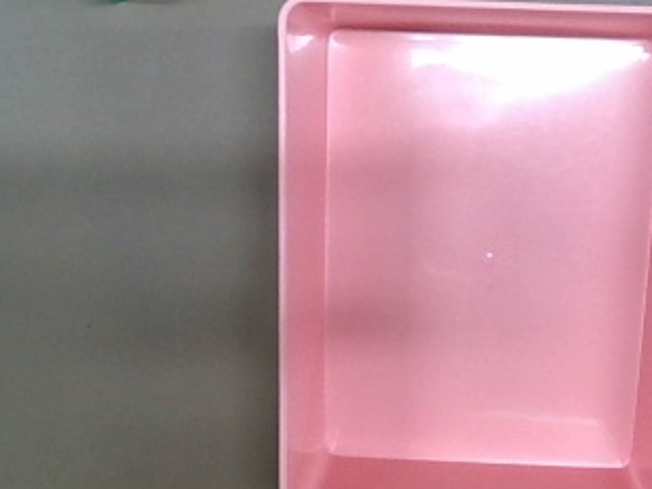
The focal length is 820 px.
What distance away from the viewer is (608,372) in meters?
0.545

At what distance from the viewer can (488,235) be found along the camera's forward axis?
0.540 metres

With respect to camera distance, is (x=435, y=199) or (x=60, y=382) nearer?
(x=435, y=199)

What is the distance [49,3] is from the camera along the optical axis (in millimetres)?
556

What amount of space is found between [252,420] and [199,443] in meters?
0.043

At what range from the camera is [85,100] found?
22.25 inches

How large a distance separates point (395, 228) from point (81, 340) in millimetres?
237

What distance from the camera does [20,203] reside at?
0.588 m

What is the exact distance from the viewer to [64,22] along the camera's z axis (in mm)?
557

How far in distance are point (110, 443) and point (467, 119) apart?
1.136 ft

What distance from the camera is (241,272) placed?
1.878ft

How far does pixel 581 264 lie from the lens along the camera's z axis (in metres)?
0.533

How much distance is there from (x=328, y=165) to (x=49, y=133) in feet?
0.619

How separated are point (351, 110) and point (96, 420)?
0.291m

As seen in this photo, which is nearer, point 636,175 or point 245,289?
point 636,175

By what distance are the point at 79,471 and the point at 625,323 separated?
1.338 feet

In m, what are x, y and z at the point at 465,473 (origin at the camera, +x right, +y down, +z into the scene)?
(0.098, 0.160, 0.565)

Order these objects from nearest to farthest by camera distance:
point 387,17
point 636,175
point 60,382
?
point 387,17
point 636,175
point 60,382

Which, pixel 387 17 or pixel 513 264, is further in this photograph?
pixel 513 264

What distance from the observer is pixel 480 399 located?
566 mm

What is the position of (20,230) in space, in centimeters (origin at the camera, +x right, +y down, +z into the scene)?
(-20.8, -1.0, 59.2)

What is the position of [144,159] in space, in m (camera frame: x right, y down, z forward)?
(-0.120, -0.057, 0.567)

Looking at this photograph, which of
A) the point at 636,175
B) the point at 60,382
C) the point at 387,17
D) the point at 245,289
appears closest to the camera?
the point at 387,17
